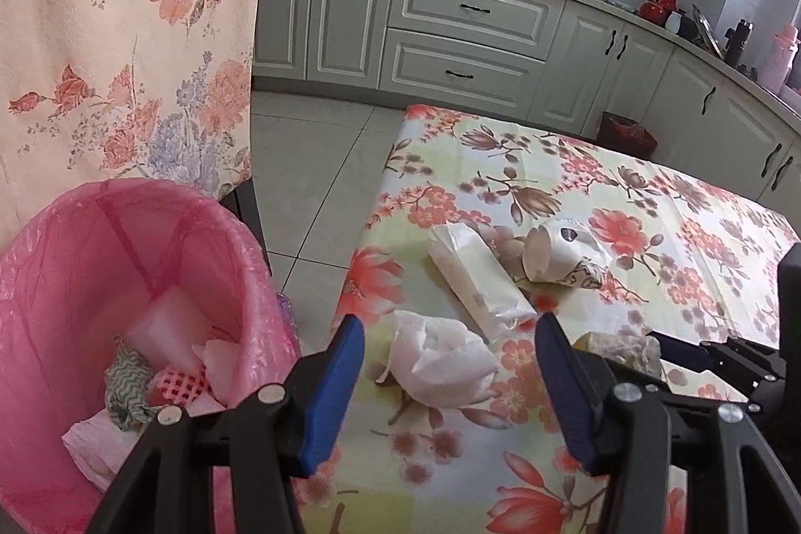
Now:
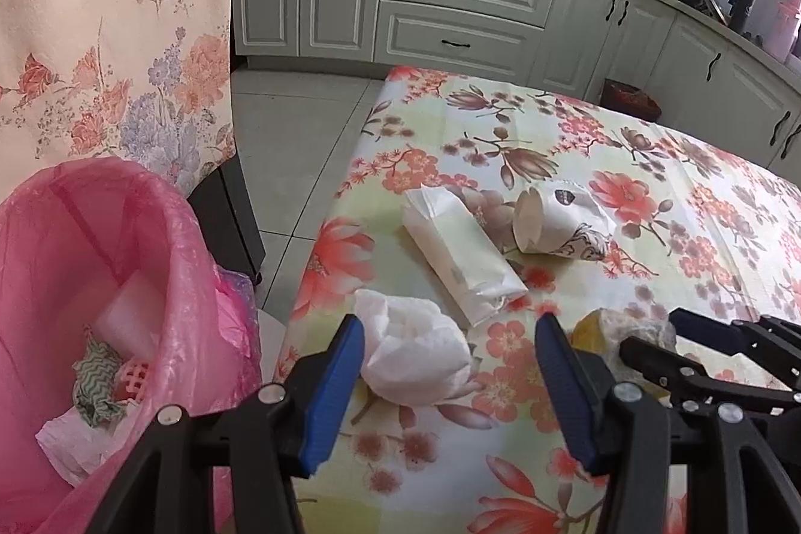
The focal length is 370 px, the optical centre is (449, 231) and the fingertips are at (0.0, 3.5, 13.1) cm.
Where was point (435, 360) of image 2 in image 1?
[467, 368]
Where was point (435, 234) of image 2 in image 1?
[459, 265]
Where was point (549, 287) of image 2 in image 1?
[554, 312]
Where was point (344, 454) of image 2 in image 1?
[382, 451]
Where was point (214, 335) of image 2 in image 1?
[282, 346]
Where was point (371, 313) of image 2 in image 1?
[412, 330]
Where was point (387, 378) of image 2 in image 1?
[428, 383]
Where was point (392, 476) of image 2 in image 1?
[424, 469]
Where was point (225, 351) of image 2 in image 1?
[286, 360]
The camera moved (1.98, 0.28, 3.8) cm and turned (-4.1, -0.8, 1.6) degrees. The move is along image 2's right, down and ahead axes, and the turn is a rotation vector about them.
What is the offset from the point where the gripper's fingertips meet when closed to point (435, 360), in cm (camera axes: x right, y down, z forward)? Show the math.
Same point in image 1: (467, 368)
Lens distortion: small
Without the rotation = (467, 368) rotated by (4.1, 0.8, -1.6) degrees = (475, 338)
Disparity in x = 475 - 435 = 40 px
Pixels from centre = 475 - 449 = 26 px
Depth = (focal length * move right - pixels from centre * move ahead) / disparity = (370 * 1.98 - 26 * 3.8) / 40 = (732.6 - 98.8) / 40 = 633.8 / 40 = 15.8 cm
Right of the camera: about -0.7 cm
Down from the camera: about 5.8 cm
From the fingertips = (right, down, depth) - fingertips = (-0.7, 5.8, 15.8) - (0.0, 3.5, 13.1) = (-0.7, 2.3, 2.7) cm
If I closed now, would that point be between the fingertips? no
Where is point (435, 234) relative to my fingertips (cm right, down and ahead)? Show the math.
Same point in image 1: (459, 265)
Lens distortion: small
Without the rotation = (459, 265) rotated by (4.1, 0.8, -1.6) degrees = (465, 238)
Disparity in x = 465 - 435 = 30 px
Pixels from centre = 465 - 449 = 16 px
Depth = (focal length * move right - pixels from centre * move ahead) / disparity = (370 * 1.98 - 16 * 3.8) / 30 = (732.6 - 60.8) / 30 = 671.8 / 30 = 22.4 cm
Right of the camera = (x - centre x) * depth / focal length = (435 - 449) * 22.4 / 370 = -0.8 cm
Down from the camera = (y - centre y) * depth / focal length = (234 - 231) * 22.4 / 370 = 0.2 cm
From the fingertips = (right, down, depth) - fingertips = (-0.8, 0.2, 22.4) - (0.0, 3.5, 13.1) = (-0.8, -3.3, 9.3) cm
If I closed now, would that point be between the fingertips? no
